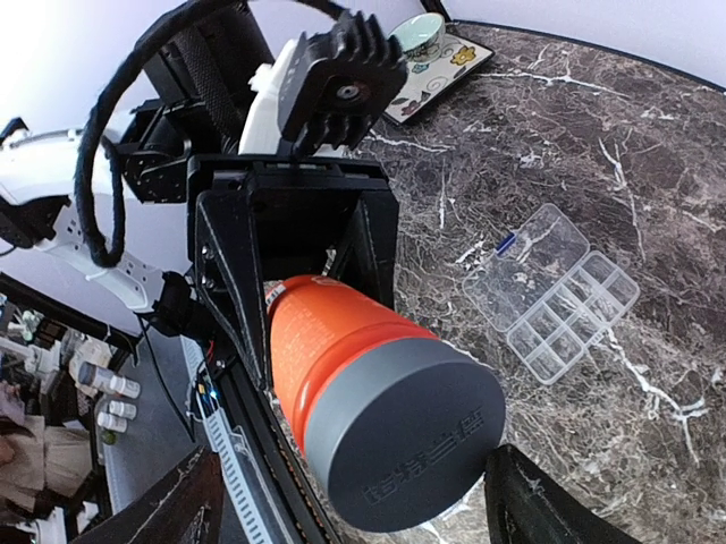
Q: A robot reported the lid located at (540, 252) as the less distant object compared with the grey cap located at (404, 430). Was that report accurate?
A: No
Q: Should a person facing the camera turn left to look at the lid located at (540, 252)?
A: Yes
Q: Would pulling the grey cap located at (404, 430) toward the lid located at (540, 252) mean dragging it to the left in the image?
A: No
